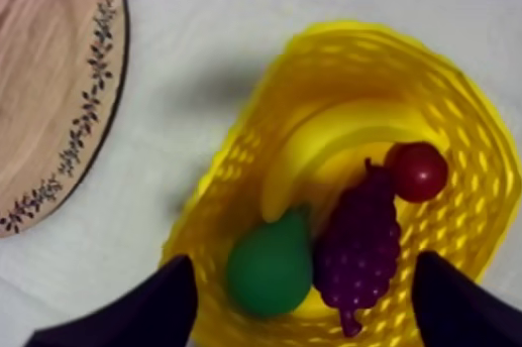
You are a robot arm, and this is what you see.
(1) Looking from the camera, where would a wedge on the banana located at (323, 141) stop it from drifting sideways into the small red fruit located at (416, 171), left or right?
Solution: right
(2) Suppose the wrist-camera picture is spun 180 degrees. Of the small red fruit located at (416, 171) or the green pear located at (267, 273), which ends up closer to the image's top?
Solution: the green pear
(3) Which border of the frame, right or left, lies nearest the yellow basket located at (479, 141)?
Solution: right
